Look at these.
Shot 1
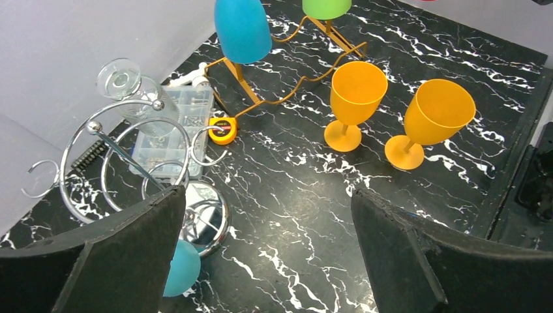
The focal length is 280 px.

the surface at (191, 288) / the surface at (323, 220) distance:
256 millimeters
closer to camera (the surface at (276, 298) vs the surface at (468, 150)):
the surface at (276, 298)
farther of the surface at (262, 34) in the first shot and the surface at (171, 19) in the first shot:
the surface at (171, 19) in the first shot
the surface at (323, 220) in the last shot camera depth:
511 millimeters
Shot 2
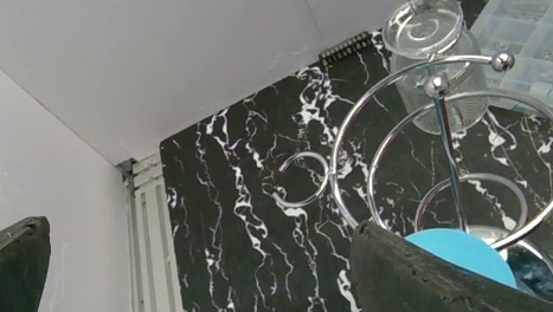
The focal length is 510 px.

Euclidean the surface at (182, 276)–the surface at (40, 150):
263 millimeters
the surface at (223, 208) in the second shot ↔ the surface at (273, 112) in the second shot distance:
166 millimeters
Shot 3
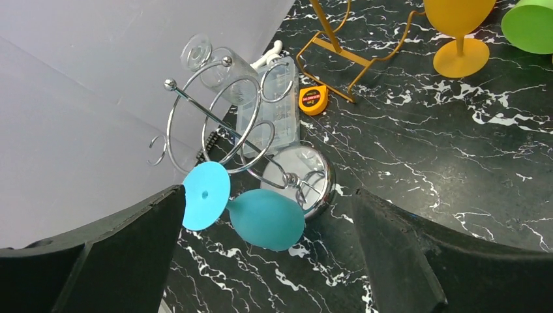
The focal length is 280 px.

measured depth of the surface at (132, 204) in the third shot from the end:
545 millimeters
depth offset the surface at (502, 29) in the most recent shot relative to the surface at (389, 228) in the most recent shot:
299 millimeters
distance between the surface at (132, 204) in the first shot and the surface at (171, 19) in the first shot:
400 millimeters
